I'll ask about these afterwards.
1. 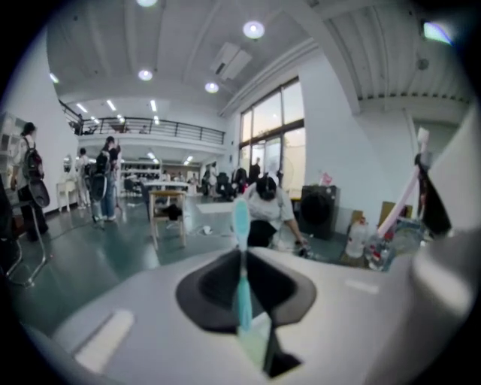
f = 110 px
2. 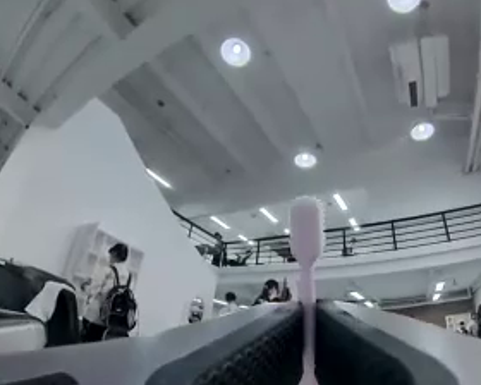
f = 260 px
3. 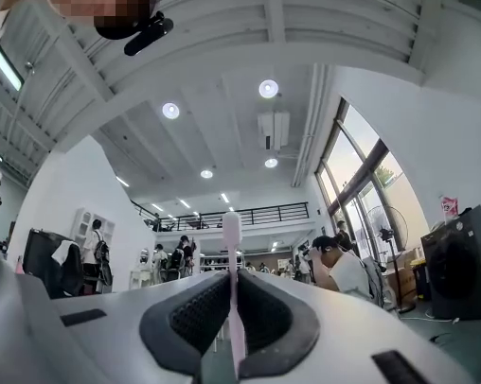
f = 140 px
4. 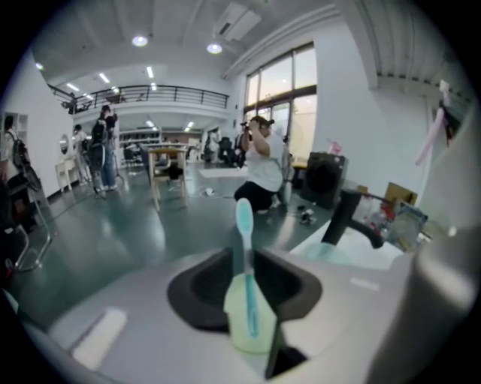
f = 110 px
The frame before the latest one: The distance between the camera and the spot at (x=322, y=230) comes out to 4.77 m.
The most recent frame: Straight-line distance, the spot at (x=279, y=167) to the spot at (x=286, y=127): 2.75 m.
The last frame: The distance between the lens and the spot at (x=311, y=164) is 1.64 m.
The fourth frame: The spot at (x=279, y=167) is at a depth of 1.08 m.
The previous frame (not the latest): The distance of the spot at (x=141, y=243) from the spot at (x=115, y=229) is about 1.14 m.
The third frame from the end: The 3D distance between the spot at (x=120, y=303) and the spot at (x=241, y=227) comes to 5.68 m.
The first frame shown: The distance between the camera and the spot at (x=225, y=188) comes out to 4.31 m.
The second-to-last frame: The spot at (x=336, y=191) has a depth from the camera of 4.07 m.
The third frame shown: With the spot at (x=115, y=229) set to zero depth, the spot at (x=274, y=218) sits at 3.33 m.
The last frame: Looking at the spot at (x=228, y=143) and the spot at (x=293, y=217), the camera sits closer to the spot at (x=293, y=217).
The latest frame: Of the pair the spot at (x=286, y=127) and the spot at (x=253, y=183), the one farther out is the spot at (x=286, y=127).
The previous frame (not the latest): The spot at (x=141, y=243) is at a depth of 3.69 m.
